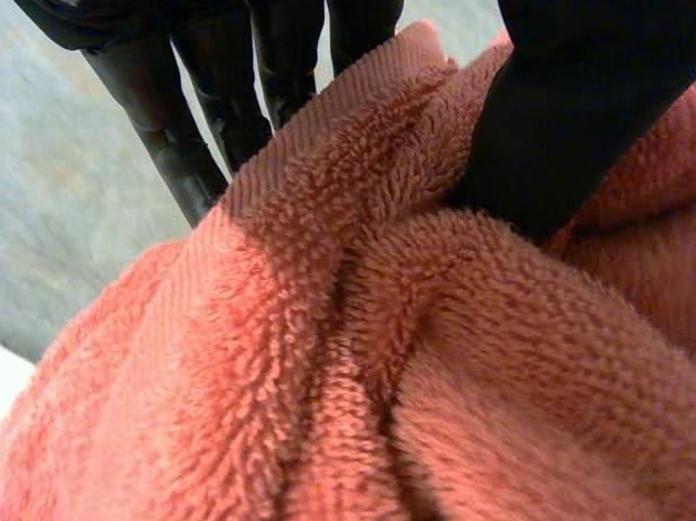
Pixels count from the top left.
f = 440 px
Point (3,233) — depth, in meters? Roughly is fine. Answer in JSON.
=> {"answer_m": 0.42}
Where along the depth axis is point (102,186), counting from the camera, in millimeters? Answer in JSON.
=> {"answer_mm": 435}
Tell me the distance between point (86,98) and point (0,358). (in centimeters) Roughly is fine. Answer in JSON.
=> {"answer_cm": 26}
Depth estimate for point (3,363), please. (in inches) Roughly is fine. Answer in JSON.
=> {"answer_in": 16}
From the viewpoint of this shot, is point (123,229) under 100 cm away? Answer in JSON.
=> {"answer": true}
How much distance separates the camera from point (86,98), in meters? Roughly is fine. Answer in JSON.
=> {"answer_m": 0.43}
